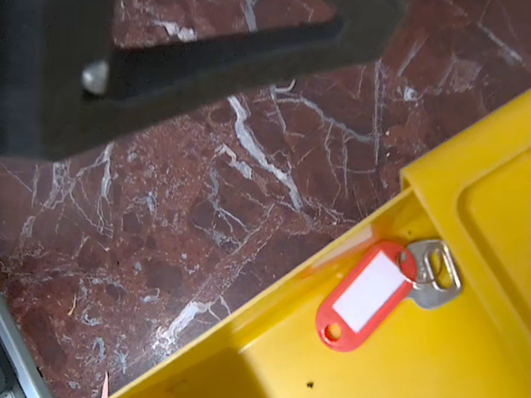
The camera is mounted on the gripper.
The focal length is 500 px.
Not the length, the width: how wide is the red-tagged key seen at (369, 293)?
0.9 inches
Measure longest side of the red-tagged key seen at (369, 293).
About 1.9 inches.
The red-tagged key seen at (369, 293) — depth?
It's roughly 7.8 inches from the lens.
